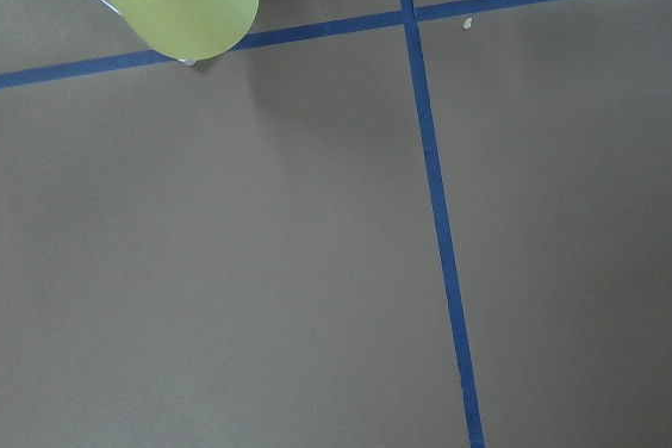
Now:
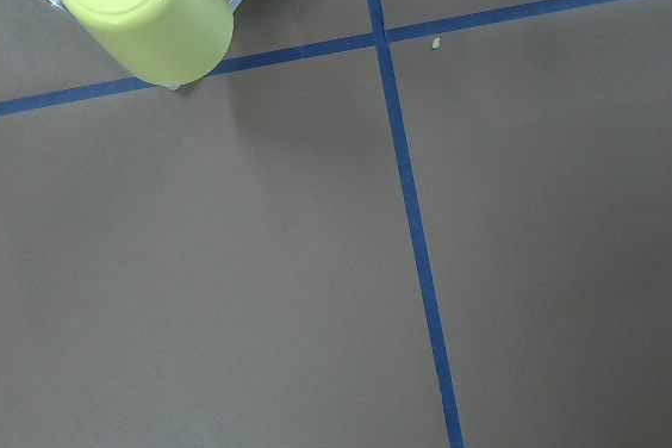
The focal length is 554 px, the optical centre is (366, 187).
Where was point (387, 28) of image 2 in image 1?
[417, 5]
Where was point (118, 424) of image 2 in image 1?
[125, 413]
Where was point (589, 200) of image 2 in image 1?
[622, 193]
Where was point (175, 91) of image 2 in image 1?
[192, 66]
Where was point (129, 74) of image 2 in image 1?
[145, 46]
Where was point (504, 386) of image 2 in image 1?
[527, 384]
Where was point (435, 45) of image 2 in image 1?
[466, 26]
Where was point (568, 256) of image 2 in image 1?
[599, 251]
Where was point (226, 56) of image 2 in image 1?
[250, 30]
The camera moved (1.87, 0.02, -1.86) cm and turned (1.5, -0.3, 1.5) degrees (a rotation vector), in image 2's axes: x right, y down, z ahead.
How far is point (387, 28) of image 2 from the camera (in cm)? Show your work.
Same point in image 1: (417, 5)
Lens distortion: small
Corrected for the turn = (417, 5) rotated by (-1.5, 0.3, -1.5) degrees = (415, 20)
Disparity in x = 415 − 387 = 28 px
Pixels from centre = 415 − 366 = 49 px
Depth = (focal length × move right − pixels from centre × move ahead) / disparity = (554 × 1.87 − 49 × (-1.86)) / 28 = (1035.98 − (-91.14)) / 28 = 1127.12 / 28 = 40.3 cm
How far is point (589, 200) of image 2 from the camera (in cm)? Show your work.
Same point in image 1: (622, 193)
Lens distortion: small
Corrected for the turn = (622, 193) rotated by (-1.5, 0.3, -1.5) degrees = (626, 201)
Disparity in x = 626 − 589 = 37 px
Pixels from centre = 626 − 366 = 260 px
Depth = (focal length × move right − pixels from centre × move ahead) / disparity = (554 × 1.87 − 260 × (-1.86)) / 37 = (1035.98 − (-483.6)) / 37 = 1519.58 / 37 = 41.1 cm
